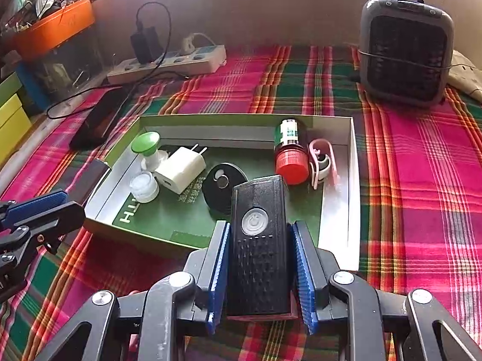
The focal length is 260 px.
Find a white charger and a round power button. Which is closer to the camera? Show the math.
White charger: pixel (181, 169), depth: about 23.4 cm
Round power button: pixel (255, 222), depth: about 11.4 cm
Comparison: 11.4 < 23.4
Closer to the camera: round power button
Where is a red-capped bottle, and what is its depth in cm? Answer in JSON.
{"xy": [291, 151], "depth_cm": 21.9}
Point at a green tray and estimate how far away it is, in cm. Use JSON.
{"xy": [242, 122], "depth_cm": 26.3}
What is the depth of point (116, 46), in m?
0.556
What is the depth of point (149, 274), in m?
0.186
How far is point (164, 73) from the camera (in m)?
0.442
